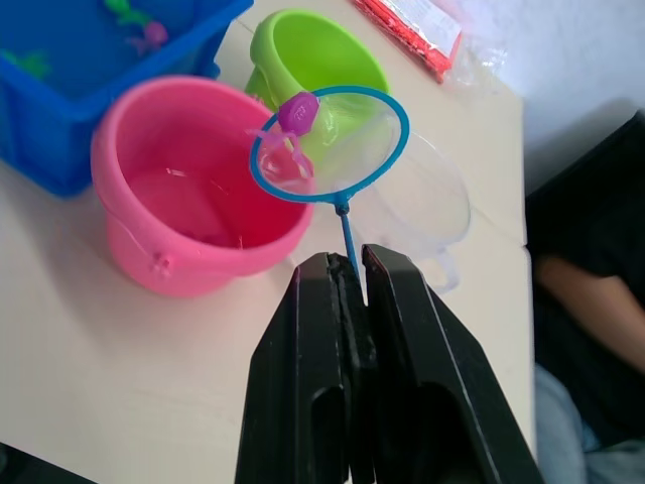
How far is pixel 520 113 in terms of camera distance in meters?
0.674

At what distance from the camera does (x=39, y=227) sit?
216mm

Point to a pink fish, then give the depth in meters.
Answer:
(299, 112), 0.183 meters

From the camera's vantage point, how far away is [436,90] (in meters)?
0.546

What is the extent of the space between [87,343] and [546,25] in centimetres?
82.0

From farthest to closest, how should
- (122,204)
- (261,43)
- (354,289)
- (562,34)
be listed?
(562,34) → (261,43) → (122,204) → (354,289)

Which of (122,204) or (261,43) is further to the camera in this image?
(261,43)

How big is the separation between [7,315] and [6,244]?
0.124ft

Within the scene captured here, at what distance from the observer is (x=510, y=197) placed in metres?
0.524

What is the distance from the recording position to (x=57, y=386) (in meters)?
0.192

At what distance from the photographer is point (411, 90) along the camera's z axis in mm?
507

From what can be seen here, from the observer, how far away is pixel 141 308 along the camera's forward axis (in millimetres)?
226

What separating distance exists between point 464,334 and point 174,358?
0.653 ft

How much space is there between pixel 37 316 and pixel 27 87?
0.366 ft

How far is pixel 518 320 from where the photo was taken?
0.403 metres

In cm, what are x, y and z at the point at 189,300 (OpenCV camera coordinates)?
(-8.1, 3.8, 23.9)

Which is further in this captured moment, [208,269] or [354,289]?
[208,269]

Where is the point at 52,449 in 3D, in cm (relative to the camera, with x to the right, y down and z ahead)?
(-12.5, 9.8, 18.1)
